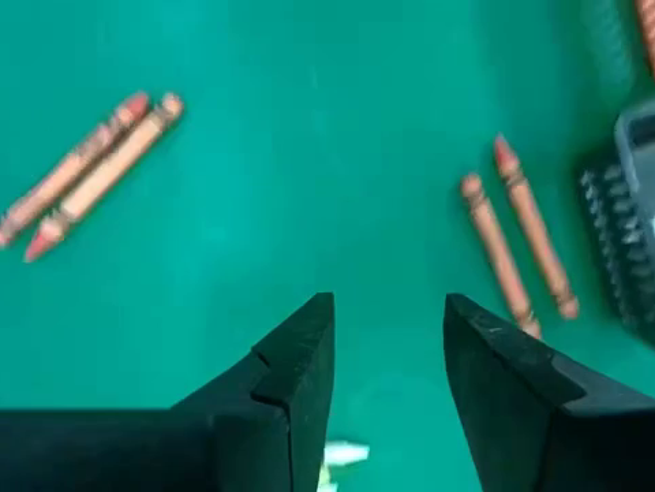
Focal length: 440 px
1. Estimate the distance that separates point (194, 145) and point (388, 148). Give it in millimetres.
About 88 mm
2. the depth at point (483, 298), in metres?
About 0.208 m
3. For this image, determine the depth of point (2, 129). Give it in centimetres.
About 19.9 cm
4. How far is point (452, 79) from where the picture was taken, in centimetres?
About 20.7 cm
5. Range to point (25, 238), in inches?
About 7.8 in
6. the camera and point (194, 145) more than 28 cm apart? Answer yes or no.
No
